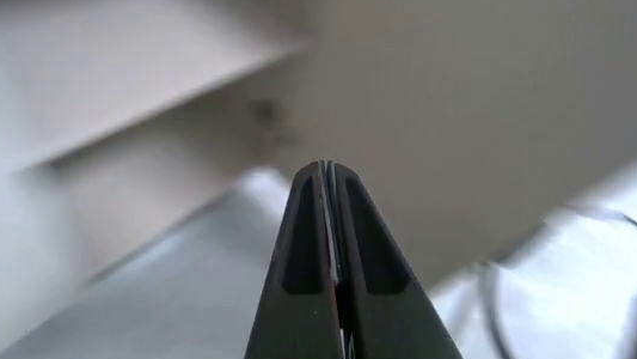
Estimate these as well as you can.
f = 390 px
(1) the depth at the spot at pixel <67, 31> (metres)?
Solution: Roughly 0.406 m
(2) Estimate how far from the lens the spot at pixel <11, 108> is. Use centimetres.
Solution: Roughly 33.2 cm
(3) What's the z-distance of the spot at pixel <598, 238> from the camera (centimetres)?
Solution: Roughly 111.9 cm
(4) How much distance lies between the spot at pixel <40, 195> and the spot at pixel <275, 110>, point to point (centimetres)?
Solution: Roughly 37.2 cm
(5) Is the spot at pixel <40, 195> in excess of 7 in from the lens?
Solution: Yes
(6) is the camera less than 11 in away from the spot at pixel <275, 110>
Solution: No
